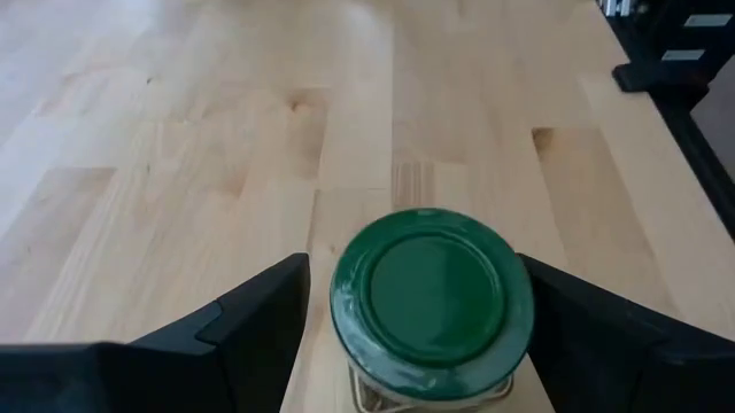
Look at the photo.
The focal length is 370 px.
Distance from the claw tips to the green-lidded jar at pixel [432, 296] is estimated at 29 mm.
